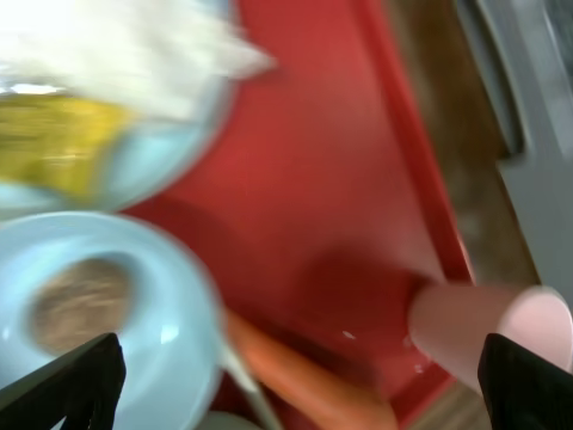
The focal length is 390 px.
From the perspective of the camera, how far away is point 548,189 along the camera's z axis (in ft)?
0.975

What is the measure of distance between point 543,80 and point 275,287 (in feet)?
0.766

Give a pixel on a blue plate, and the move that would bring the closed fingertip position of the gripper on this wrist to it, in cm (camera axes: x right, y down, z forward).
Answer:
[167, 161], offset (-6.4, -6.1, 10.7)

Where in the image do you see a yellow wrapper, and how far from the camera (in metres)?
[30,142], 0.168 metres

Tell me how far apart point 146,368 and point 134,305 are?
0.120 ft

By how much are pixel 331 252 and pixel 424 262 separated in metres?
0.083

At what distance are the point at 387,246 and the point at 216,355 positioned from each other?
0.484 ft

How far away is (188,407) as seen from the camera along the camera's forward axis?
0.606 ft

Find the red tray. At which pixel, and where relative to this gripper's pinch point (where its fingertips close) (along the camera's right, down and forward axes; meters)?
[328, 155], offset (0.025, -0.073, 0.161)

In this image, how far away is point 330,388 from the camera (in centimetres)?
23.4

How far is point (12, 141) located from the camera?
16.3 centimetres

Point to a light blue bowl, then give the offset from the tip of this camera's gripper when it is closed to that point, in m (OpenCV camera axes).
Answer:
(180, 298), offset (-0.059, 0.009, 0.110)

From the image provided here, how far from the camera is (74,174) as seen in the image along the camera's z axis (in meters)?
0.182

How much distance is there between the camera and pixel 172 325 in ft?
0.695

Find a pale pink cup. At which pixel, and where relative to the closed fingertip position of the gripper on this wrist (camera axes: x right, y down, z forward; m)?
[460, 320], offset (0.107, 0.033, 0.146)

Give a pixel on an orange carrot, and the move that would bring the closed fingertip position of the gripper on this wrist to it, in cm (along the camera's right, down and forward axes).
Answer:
(305, 381), offset (0.7, 6.4, 13.2)

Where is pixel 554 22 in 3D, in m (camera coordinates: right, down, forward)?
(0.174, -0.125, 0.241)

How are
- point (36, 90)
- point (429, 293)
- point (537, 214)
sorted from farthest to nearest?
point (537, 214) → point (429, 293) → point (36, 90)

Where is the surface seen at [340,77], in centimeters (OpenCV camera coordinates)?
(3.6, -9.2, 25.7)

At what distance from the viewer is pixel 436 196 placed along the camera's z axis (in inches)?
11.07

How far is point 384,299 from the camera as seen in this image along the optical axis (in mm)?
278

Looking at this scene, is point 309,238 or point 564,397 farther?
point 309,238

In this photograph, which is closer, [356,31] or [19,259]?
[19,259]
